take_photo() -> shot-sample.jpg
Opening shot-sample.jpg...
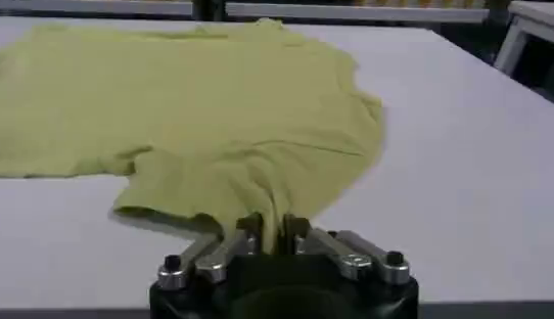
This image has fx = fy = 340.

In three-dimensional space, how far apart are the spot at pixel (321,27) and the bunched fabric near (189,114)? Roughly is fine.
420 millimetres
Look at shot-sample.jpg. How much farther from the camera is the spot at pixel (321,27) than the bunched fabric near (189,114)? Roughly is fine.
315 millimetres
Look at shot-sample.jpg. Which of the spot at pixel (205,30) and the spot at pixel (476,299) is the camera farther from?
the spot at pixel (205,30)
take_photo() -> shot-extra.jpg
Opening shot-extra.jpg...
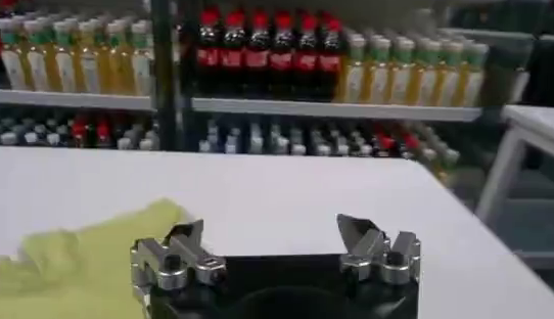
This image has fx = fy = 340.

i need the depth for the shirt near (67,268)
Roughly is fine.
298 millimetres
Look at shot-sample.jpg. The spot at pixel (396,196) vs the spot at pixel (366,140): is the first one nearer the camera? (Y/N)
Y
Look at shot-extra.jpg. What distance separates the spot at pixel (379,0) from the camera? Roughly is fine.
1218 millimetres
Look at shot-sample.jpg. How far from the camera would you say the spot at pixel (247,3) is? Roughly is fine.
1098 millimetres
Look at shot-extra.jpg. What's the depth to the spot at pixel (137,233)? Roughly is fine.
347 millimetres
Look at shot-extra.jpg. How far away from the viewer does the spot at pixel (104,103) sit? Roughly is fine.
976 millimetres
